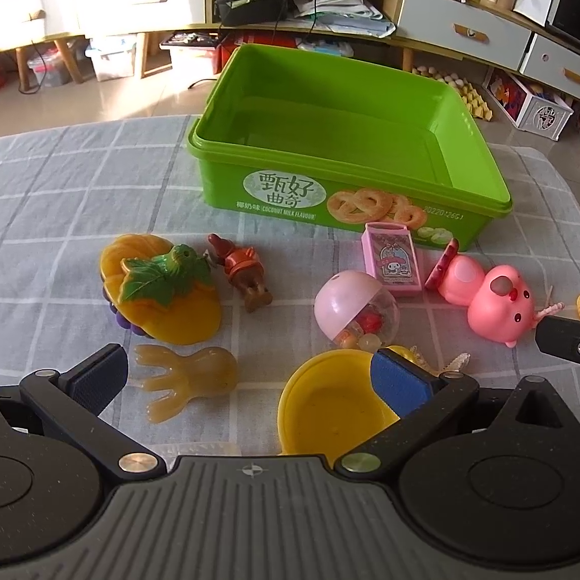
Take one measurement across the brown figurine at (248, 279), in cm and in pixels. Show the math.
True size ≈ 5.1 cm
Edge pixels: (228, 240), (263, 306)
Apparent size = sqrt((263 - 228)^2 + (306 - 240)^2) = 75 px
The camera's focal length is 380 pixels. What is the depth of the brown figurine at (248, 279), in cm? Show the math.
Distance from the camera = focal length * true size / apparent size = 380 * 5.1 / 75 = 25.8 cm
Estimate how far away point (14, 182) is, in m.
0.326
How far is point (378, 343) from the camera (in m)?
0.221
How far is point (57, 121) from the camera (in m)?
0.972
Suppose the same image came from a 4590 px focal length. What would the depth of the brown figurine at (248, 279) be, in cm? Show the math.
Distance from the camera = focal length * true size / apparent size = 4590 * 5.1 / 75 = 312.1 cm
